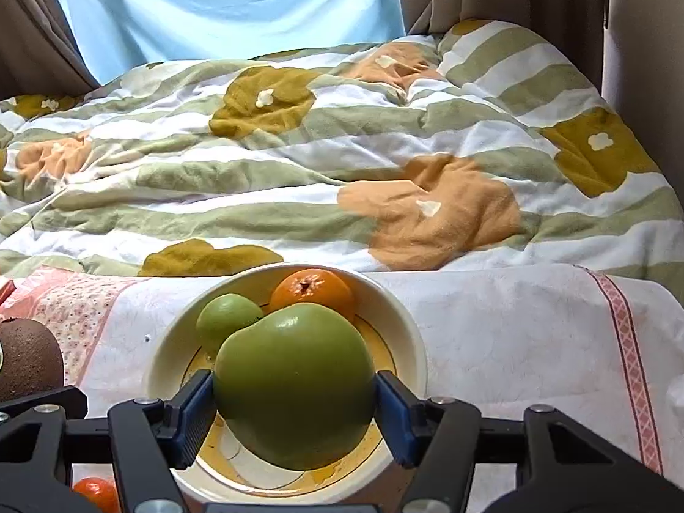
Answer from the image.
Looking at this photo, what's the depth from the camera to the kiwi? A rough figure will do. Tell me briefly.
Looks like 17 cm.

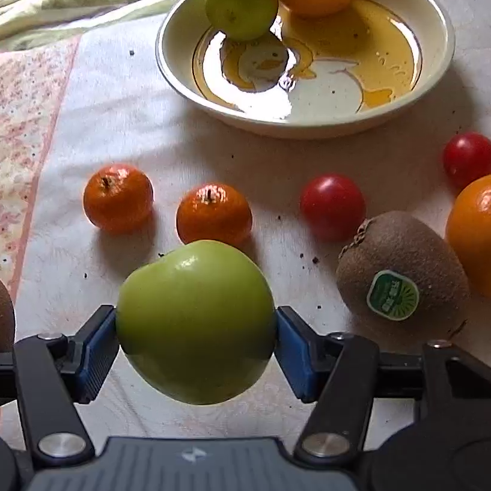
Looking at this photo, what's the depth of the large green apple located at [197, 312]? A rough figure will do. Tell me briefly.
Looks like 12 cm.

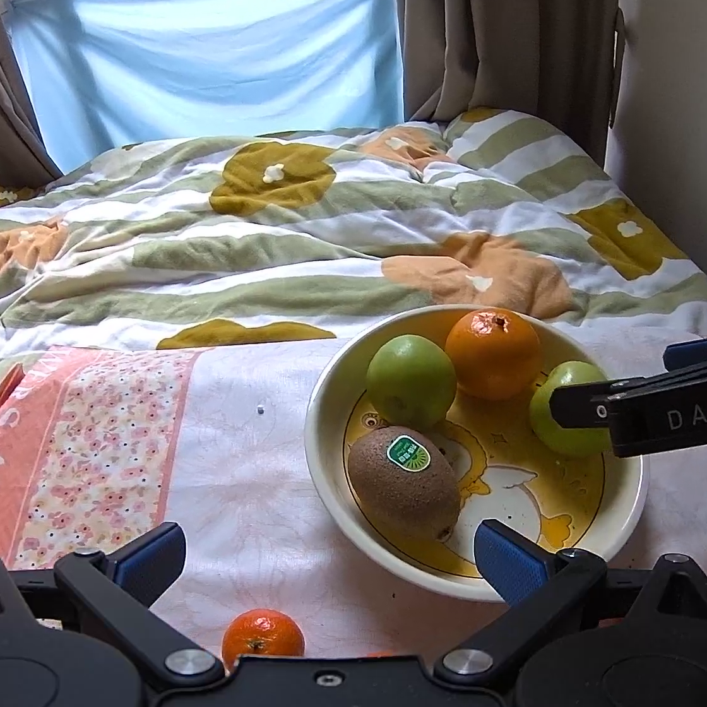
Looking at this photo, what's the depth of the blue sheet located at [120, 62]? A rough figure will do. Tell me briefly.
Looks like 102 cm.

